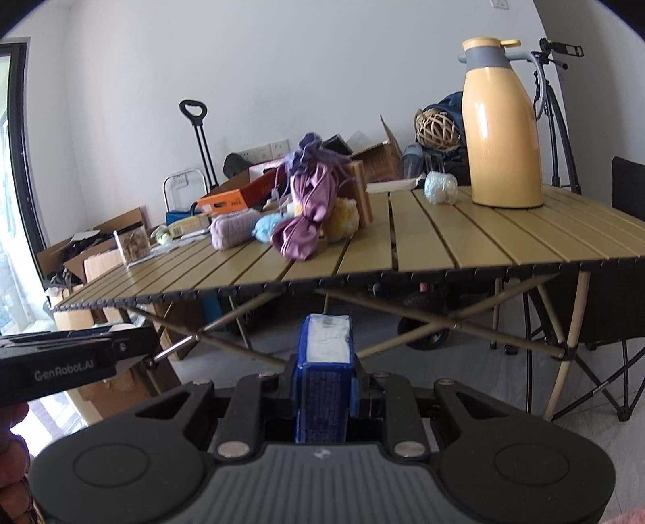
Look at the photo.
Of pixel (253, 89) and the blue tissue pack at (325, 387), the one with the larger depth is pixel (253, 89).
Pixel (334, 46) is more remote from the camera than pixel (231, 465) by 38.1 inches.
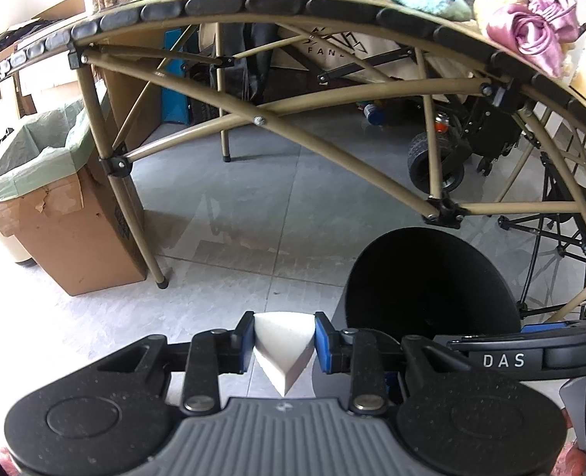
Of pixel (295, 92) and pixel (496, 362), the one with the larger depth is pixel (295, 92).
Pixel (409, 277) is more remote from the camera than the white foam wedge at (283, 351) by 10.0 inches.
